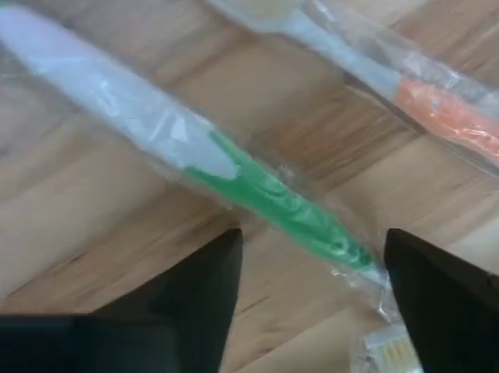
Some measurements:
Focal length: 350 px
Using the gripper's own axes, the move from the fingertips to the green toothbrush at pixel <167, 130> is 4.1 cm to the left, 3.8 cm up and 0.9 cm back.
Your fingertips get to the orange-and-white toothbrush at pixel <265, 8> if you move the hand 1.5 cm to the left, 6.7 cm up and 0.5 cm back.
